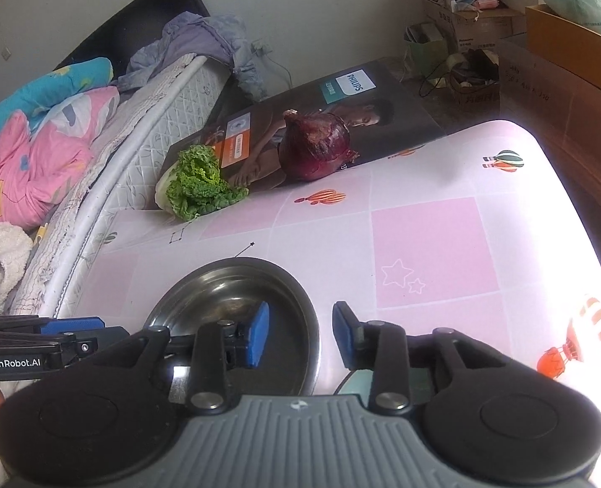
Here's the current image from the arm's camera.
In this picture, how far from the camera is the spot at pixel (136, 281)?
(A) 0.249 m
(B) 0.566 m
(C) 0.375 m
(C) 0.375 m
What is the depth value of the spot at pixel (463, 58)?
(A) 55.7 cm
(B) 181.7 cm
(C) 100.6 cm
(C) 100.6 cm
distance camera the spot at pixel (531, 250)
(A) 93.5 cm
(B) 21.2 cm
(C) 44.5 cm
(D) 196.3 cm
(B) 21.2 cm
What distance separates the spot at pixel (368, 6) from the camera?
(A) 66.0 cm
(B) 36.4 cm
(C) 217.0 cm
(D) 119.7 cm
(D) 119.7 cm
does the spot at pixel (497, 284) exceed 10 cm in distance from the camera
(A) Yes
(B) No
(A) Yes
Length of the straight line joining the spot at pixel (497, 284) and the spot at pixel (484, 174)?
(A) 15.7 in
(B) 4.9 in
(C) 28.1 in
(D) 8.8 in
(B) 4.9 in
